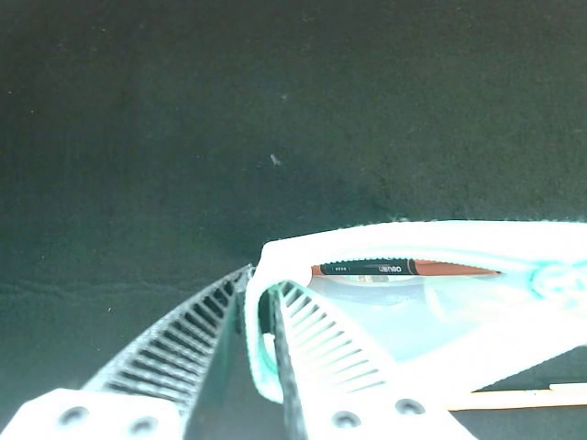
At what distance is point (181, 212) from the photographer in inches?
10.48

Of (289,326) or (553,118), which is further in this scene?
(553,118)

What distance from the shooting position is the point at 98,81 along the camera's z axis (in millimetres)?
275

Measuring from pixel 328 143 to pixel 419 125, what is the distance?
0.058 meters

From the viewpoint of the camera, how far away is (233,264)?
0.260 metres

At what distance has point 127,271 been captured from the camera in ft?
0.874

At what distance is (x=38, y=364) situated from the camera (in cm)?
26.8

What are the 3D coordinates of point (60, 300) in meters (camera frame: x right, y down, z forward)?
(-0.149, 0.054, 0.267)

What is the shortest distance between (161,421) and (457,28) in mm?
275

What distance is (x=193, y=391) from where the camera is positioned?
0.093 meters

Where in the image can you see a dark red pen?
[404,269]

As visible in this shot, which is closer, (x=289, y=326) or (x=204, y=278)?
(x=289, y=326)

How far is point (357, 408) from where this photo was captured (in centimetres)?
8.3

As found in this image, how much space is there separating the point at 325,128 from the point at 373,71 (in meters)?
0.048

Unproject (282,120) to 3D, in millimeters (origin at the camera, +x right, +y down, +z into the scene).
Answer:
(-7, -61, 267)

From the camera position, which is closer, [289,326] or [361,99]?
[289,326]

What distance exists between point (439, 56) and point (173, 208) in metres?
0.195

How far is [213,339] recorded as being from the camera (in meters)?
0.109
